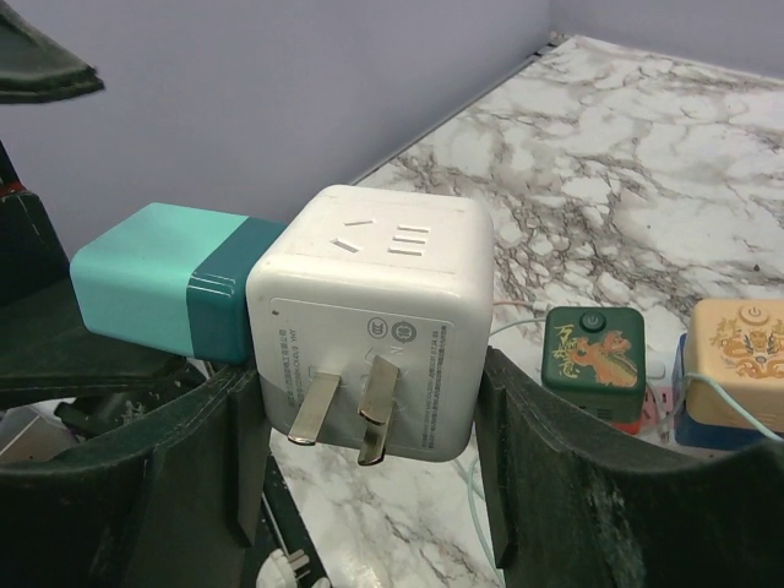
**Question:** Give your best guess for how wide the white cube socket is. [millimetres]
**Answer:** 54 mm

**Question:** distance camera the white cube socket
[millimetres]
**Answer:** 102 mm

